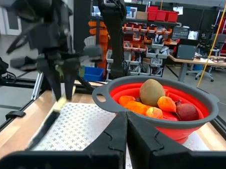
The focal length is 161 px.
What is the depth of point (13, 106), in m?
2.228
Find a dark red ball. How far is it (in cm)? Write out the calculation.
Pixel: (187, 112)
Edge pixels: (176, 111), (198, 111)
Apparent size = 198 - 176 = 22 px
Real size ≈ 3.9 cm
Distance from the camera = focal length * real size / apparent size = 161 * 3.9 / 22 = 28.5 cm
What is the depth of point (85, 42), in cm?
283.8
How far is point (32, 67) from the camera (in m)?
0.336
